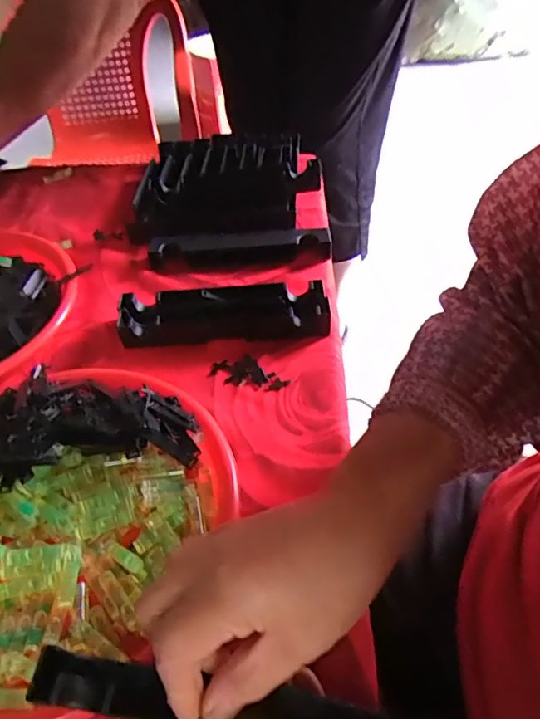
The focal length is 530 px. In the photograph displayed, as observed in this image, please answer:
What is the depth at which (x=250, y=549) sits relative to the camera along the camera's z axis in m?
0.242

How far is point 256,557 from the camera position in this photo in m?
0.237

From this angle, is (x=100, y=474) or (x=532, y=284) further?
(x=100, y=474)

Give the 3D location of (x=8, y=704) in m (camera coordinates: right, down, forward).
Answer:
(-0.147, 0.194, 0.299)

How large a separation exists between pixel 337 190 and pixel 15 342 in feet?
2.050

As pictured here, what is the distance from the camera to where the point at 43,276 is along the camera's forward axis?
0.566 meters

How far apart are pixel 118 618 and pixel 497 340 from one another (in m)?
0.285

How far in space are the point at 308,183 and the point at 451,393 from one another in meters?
0.406

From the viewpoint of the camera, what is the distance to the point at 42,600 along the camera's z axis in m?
0.344

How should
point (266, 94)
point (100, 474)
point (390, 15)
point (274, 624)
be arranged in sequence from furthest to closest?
point (266, 94)
point (390, 15)
point (100, 474)
point (274, 624)

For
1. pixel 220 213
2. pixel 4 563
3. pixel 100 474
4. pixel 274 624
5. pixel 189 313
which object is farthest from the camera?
pixel 220 213

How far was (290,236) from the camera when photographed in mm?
582

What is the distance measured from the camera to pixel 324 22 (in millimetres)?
822

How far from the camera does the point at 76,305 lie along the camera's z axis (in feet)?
1.767

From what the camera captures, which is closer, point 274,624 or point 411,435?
point 274,624

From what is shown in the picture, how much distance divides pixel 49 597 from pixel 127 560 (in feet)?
0.191

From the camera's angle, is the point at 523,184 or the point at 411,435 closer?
the point at 411,435

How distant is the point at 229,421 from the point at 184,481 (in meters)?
0.064

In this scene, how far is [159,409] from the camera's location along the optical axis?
407 millimetres

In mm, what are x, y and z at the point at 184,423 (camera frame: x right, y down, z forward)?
(-64, 49, 404)

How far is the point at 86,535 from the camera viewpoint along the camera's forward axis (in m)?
0.364

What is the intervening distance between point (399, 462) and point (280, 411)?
0.180 m

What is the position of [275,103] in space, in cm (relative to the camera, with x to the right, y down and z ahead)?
(1.0, -45.3, 94.3)
